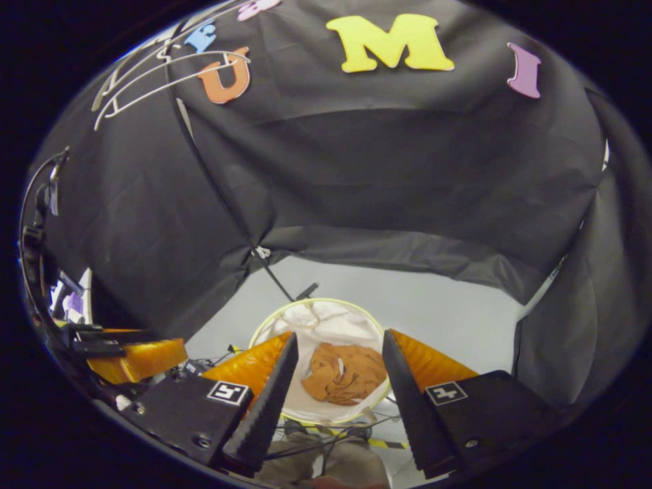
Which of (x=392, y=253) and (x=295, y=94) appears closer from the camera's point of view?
(x=295, y=94)

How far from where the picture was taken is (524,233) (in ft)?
2.31

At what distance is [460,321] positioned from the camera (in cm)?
94.7

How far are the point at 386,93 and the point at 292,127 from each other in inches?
14.68

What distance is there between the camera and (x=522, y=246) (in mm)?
759

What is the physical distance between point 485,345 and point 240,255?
1456 millimetres

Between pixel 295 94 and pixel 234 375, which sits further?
pixel 295 94

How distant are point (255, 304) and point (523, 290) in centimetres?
157.7

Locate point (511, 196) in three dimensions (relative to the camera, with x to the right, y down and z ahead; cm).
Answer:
(73.0, -22.5, 61.1)

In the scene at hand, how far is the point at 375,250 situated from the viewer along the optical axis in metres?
1.18

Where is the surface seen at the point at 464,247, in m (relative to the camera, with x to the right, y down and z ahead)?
(0.731, 0.014, 0.985)

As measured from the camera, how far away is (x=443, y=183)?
71.2 cm

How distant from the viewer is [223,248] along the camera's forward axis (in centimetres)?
114.2

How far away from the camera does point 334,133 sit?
2.258ft

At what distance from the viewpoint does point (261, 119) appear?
70.5cm

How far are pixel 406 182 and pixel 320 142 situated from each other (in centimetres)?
37.0

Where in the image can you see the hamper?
(327, 314)

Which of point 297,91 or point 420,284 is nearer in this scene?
point 297,91
